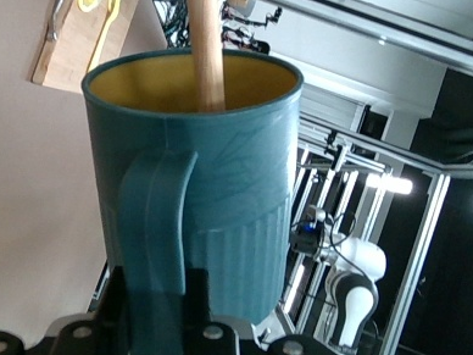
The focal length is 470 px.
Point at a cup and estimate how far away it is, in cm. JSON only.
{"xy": [196, 186], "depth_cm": 14.1}
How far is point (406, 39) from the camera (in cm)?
72.9
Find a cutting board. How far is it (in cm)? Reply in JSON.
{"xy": [64, 60], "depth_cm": 69.4}
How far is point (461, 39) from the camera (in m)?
0.73
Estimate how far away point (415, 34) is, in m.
0.73
